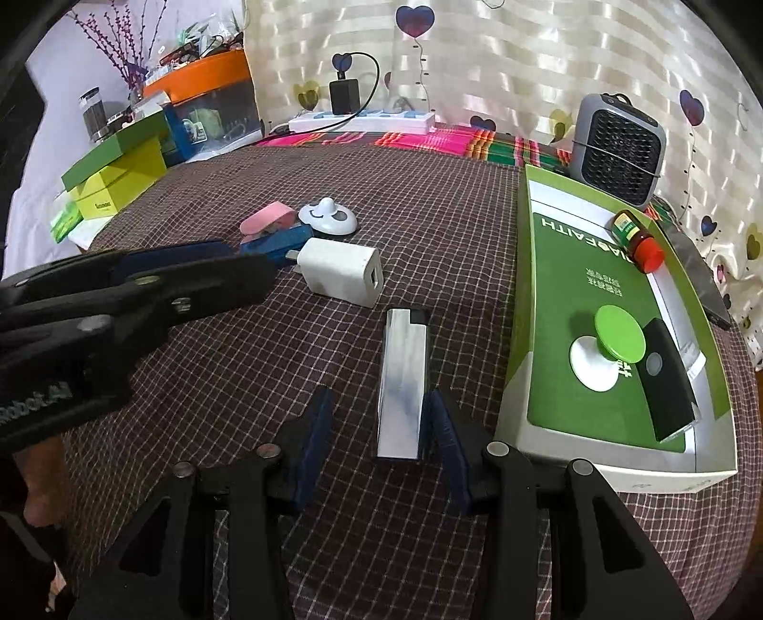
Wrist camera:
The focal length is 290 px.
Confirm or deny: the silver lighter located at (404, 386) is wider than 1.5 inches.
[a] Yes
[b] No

b

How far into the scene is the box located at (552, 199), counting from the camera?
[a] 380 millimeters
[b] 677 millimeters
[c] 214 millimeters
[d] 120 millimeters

c

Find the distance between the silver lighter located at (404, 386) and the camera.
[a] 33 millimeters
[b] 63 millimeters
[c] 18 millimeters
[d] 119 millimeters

d

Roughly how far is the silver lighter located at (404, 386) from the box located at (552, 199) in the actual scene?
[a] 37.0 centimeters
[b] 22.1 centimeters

b

